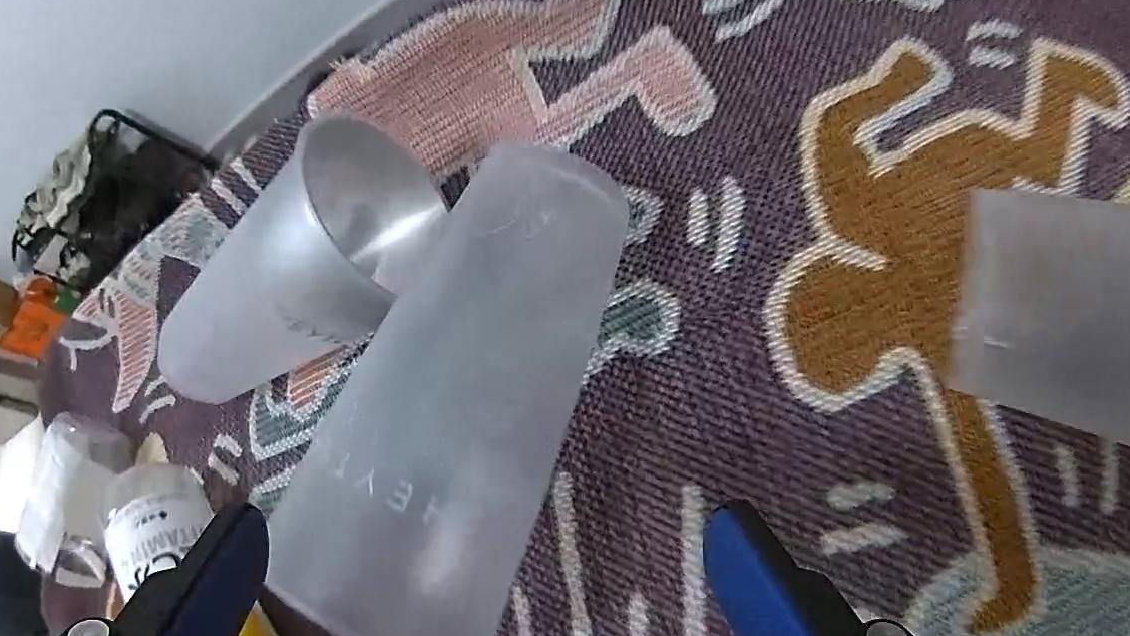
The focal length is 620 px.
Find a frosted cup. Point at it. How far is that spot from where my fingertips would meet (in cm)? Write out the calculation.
Where the fingertips would meet: pixel (485, 511), depth ≈ 12.9 cm
Frosted cup: pixel (400, 527), depth ≈ 15.4 cm
Ahead = object depth - fingertip depth = 15.4 - 12.9 = 2.5 cm
Right of the fingertips ≈ -2.2 cm
Down from the fingertips ≈ 1.2 cm
Straight-line distance = sqrt(ahead^2 + right^2 + down^2) = sqrt(2.5^2 + (-2.2)^2 + 1.2^2) = 3.5 cm
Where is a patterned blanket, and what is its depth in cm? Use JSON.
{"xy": [823, 37], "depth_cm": 19.2}
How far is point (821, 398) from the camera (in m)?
0.17
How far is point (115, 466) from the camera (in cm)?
34.2
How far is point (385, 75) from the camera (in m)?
0.26
